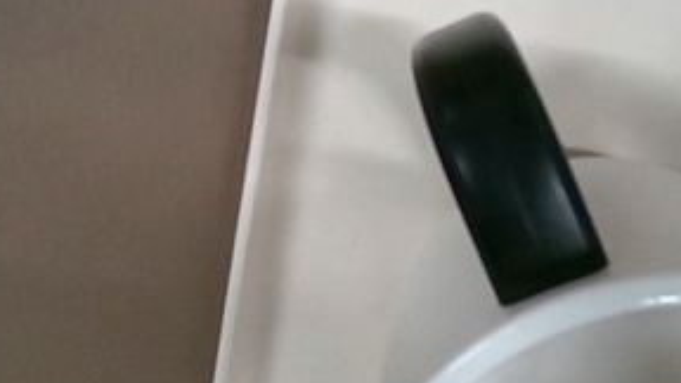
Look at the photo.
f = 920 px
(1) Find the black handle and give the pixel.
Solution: (x=507, y=152)
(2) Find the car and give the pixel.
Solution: no car in view
